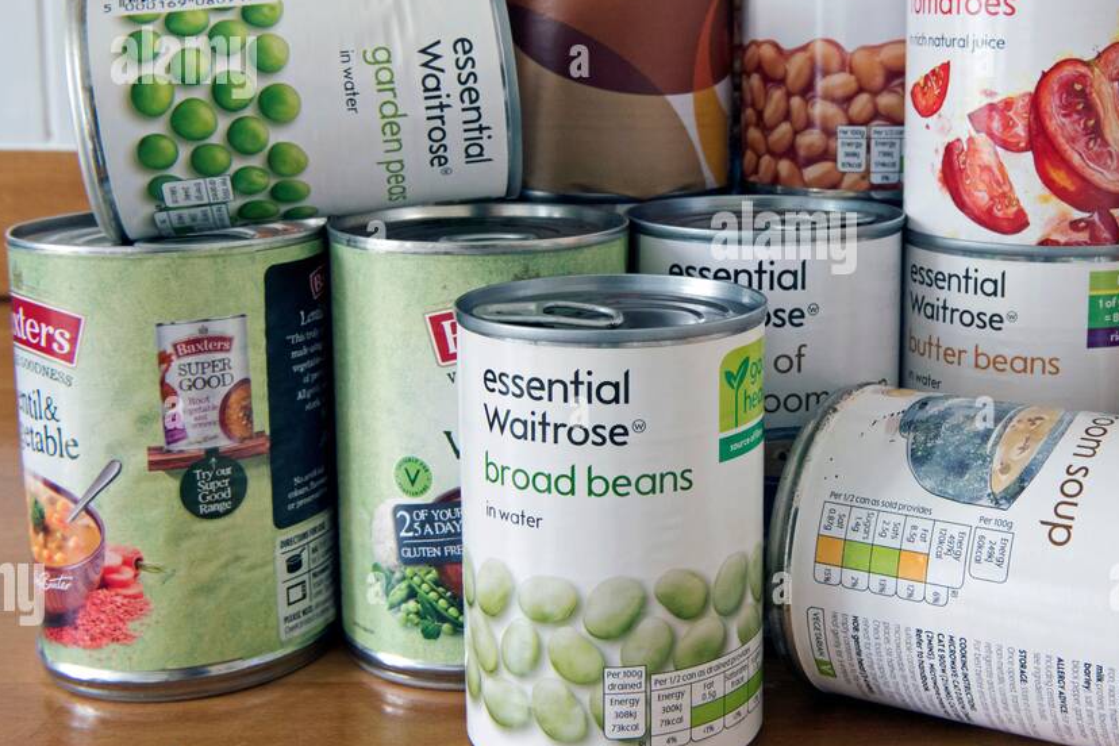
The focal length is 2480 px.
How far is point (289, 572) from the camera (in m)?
0.602
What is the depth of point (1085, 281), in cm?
62.5
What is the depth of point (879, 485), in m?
0.568
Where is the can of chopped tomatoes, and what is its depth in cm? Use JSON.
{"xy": [1046, 26], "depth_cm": 61.0}
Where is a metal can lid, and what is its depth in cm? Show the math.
Location: (103, 243)
Endpoints: (4, 237), (316, 237)
Size in the image = 316 - 4 = 312 px
Physical size ~ 7.5 cm
Distance from the camera = focal length * physical size / size in the image = 2480 * 7.5 / 312 = 59.6 cm
